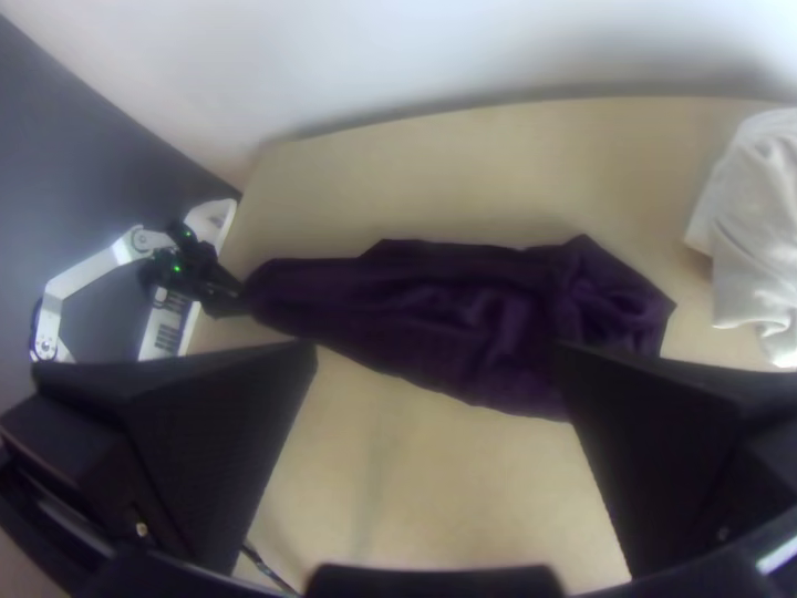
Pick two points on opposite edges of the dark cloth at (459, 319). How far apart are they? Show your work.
Actual size ~ 16.9 cm
Edge pixels: (458, 245), (461, 399)
Size in pixels = sqrt((461 - 458)**2 + (399 - 245)**2) = 154 px
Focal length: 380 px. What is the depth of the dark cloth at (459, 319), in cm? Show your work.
Depth = focal length * actual size / size in pixels = 380 * 16.9 / 154 = 41.7 cm
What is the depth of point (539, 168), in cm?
44.6
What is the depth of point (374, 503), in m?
0.365
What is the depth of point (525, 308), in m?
0.370
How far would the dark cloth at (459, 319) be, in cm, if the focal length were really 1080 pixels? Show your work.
Depth = focal length * actual size / size in pixels = 1080 * 16.9 / 154 = 118.5 cm
